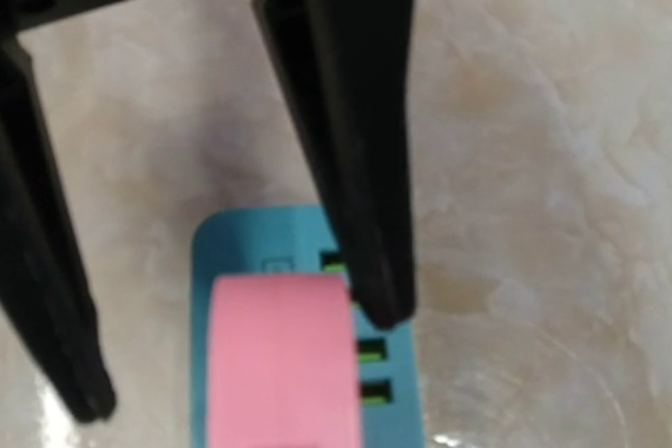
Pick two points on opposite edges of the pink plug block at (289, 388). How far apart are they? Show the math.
Real size ≈ 1.6 cm
Endpoints: (208, 388), (357, 388)
Size in pixels = 357 - 208 = 149 px
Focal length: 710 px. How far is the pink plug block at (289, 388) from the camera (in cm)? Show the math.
Distance = focal length × real size / size in pixels = 710 × 1.6 / 149 = 7.6 cm
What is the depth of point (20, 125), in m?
0.12
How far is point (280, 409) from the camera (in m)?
0.07
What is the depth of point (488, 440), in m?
0.17
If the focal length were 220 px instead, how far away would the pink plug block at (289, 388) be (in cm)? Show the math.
Distance = focal length × real size / size in pixels = 220 × 1.6 / 149 = 2.4 cm
